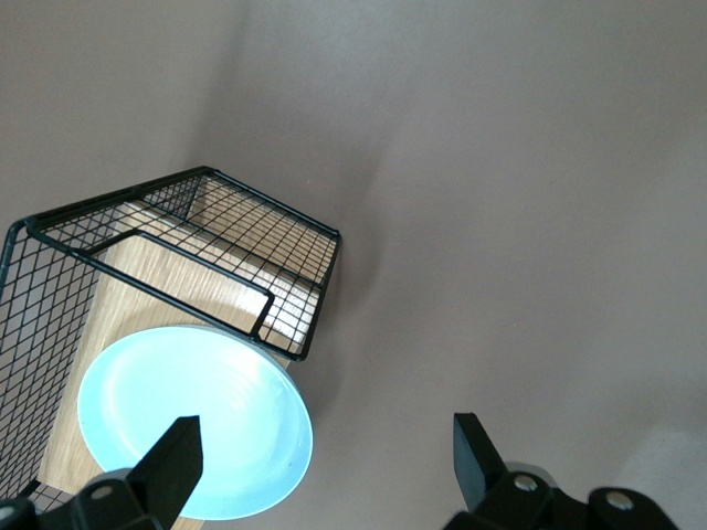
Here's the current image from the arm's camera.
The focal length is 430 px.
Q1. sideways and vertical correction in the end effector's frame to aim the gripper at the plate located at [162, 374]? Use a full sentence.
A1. Aligning the claw with the plate located at [162, 374] in gripper coordinates takes 139mm to the left and 44mm down.

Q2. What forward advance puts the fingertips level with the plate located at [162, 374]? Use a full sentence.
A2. Ignoring sideways offset, the plate located at [162, 374] is ahead of the fingertips along the gripper's axis by 166mm.

